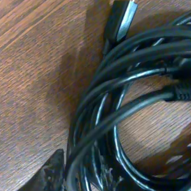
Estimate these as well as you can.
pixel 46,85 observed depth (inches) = 4.3
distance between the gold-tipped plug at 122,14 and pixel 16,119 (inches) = 3.5
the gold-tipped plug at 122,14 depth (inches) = 3.8
